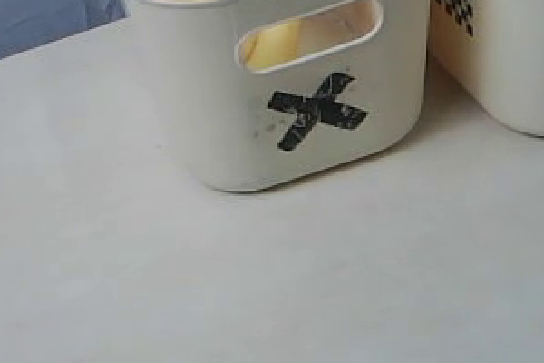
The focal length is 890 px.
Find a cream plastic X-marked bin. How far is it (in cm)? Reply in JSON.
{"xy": [247, 131], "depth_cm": 50.0}
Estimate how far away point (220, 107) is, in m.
0.49
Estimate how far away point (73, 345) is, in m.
0.49
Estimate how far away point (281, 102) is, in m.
0.49
